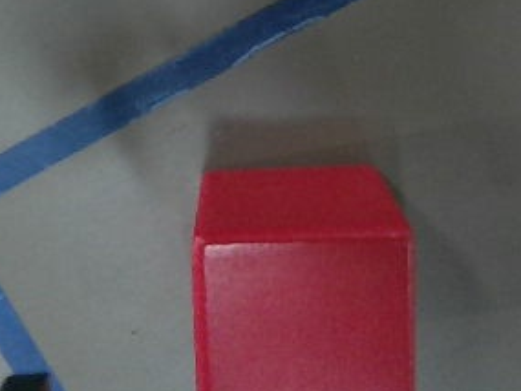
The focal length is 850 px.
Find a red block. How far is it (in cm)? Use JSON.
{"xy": [300, 249], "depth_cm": 18.5}
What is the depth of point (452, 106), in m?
0.228
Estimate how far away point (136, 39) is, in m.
0.224
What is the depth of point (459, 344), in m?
0.242
